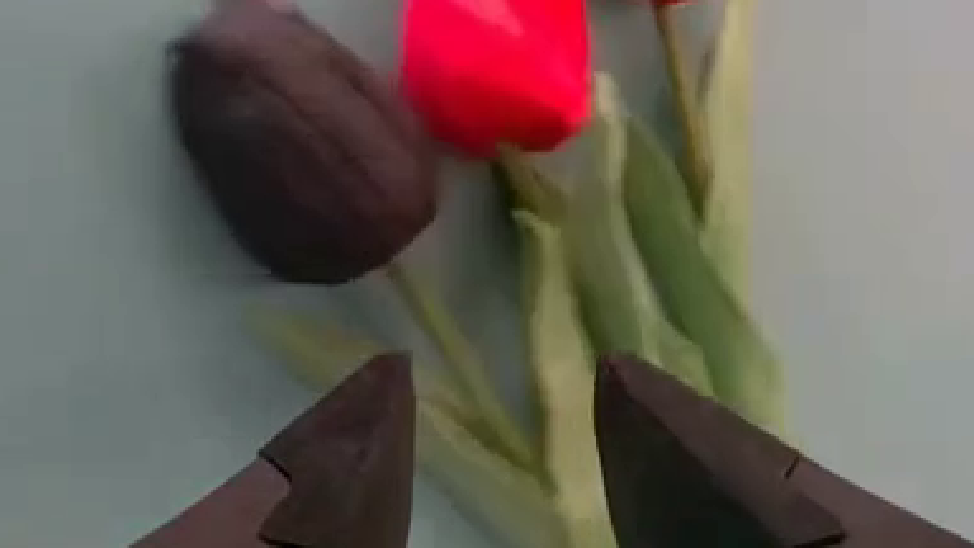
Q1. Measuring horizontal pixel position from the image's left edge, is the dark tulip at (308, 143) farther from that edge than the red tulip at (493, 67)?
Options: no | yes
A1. no

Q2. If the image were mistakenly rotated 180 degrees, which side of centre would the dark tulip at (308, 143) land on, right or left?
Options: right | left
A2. right

